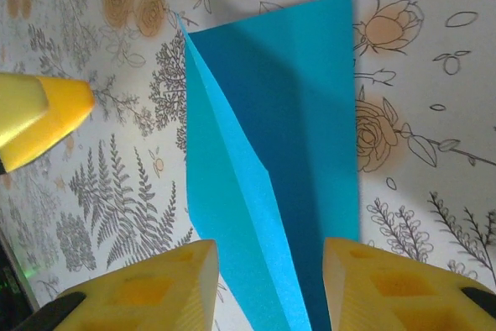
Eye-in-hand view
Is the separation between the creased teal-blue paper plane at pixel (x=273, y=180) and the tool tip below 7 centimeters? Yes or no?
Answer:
yes
